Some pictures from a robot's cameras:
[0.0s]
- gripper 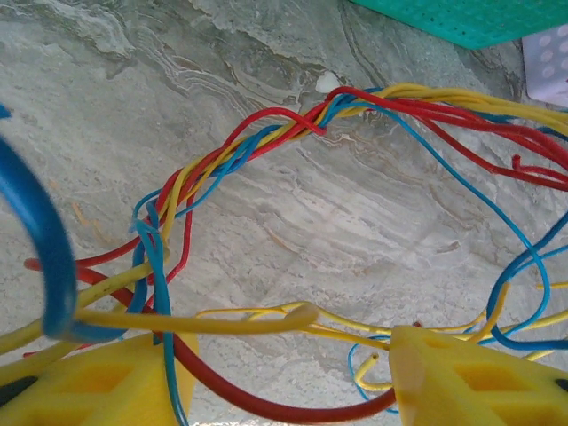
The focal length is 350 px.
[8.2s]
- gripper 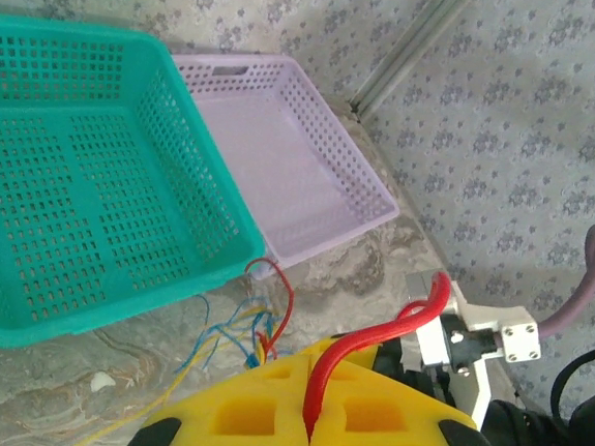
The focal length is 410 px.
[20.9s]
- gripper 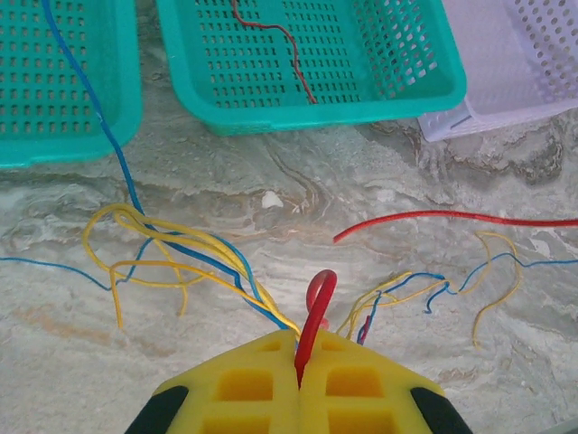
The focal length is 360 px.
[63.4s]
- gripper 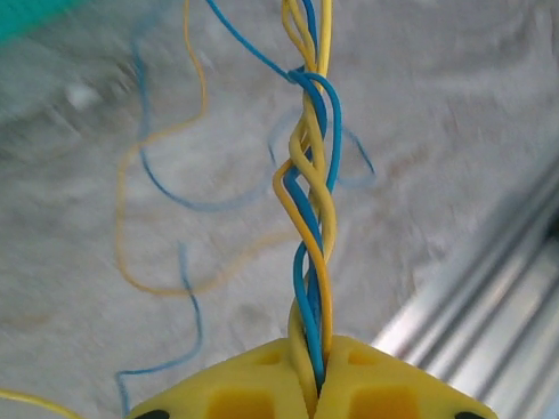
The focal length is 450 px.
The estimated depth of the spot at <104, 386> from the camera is twenty-nine centimetres.
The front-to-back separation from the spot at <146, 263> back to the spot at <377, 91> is nine centimetres.
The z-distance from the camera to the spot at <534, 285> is thirty-eight centimetres.
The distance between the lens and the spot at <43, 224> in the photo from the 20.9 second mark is twenty-nine centimetres.
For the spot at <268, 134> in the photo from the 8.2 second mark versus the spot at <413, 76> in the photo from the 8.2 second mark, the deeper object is the spot at <413, 76> in the photo from the 8.2 second mark.
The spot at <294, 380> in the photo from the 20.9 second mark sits seven centimetres from the camera.
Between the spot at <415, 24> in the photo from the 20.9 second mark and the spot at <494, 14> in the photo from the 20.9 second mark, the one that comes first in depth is the spot at <415, 24> in the photo from the 20.9 second mark.
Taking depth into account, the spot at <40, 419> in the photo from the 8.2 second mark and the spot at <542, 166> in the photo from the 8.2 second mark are seventy-five centimetres apart.
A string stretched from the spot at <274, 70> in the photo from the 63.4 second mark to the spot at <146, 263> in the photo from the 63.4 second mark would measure twenty centimetres.
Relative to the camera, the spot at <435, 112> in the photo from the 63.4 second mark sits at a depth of forty-two centimetres.
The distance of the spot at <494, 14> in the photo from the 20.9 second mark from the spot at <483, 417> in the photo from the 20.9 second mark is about fifty-four centimetres.
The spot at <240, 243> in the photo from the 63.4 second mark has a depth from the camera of thirty-four centimetres.
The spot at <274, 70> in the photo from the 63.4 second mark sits forty centimetres from the camera.
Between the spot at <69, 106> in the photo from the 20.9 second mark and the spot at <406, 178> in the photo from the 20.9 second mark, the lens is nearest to the spot at <69, 106> in the photo from the 20.9 second mark.
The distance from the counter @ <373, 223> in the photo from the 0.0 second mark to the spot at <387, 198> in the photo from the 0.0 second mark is two centimetres.
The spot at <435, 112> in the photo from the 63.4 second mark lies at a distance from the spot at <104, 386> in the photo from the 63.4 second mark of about thirty-six centimetres.
